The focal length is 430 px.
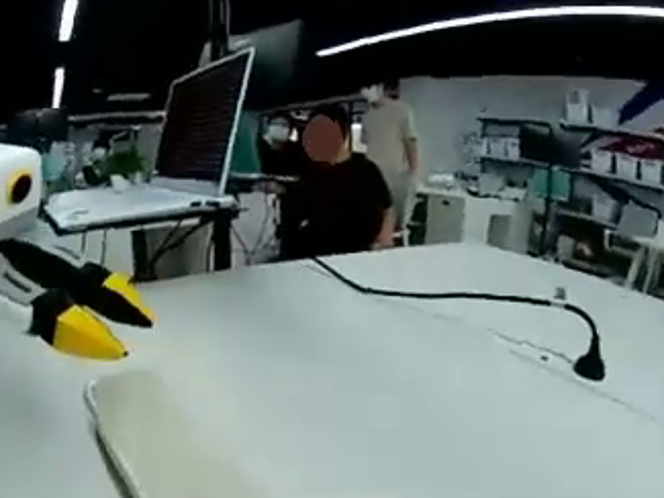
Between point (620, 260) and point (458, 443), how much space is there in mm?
4749

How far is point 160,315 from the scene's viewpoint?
477 millimetres

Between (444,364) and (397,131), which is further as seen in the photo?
(397,131)

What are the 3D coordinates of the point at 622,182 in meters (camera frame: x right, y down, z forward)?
(3.270, -0.896, 4.024)

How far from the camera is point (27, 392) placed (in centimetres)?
27.9

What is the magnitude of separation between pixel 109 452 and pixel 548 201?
3938 millimetres

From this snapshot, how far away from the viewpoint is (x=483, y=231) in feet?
11.564

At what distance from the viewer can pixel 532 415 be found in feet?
0.995

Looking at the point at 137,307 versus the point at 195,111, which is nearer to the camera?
the point at 137,307

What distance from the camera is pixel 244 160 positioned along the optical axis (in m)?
1.874

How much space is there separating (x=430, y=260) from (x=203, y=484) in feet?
2.304

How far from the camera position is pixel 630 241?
384.1 centimetres

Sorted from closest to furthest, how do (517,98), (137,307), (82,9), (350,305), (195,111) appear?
(137,307) → (350,305) → (195,111) → (82,9) → (517,98)

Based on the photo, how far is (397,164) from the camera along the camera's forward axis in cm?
271.1

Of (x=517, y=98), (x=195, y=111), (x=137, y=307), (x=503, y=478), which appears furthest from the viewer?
(x=517, y=98)

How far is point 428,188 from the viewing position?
3.643m

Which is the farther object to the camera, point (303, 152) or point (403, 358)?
point (303, 152)

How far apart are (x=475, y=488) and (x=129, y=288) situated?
0.276m

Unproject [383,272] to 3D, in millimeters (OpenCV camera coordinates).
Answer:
(86, 38, 726)

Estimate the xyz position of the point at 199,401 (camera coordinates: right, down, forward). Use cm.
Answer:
(-10.0, 11.4, 30.0)

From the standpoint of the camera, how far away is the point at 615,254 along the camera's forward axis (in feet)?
12.962

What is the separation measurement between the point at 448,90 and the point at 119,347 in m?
6.072

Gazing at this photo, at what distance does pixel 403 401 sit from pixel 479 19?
14.175 ft
